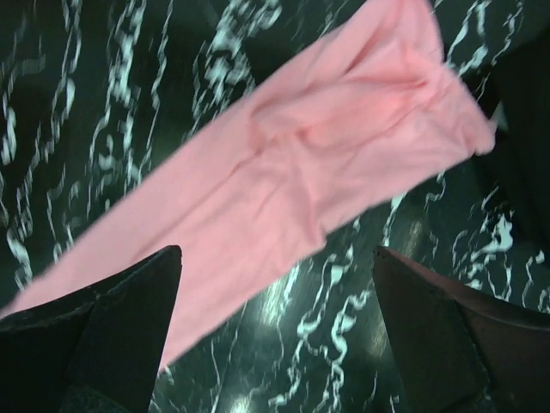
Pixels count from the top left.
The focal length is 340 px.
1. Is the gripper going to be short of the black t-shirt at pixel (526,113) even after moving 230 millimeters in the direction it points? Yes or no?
No
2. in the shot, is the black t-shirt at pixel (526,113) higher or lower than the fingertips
Higher
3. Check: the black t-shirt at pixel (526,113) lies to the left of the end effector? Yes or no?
No
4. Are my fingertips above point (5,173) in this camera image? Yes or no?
No
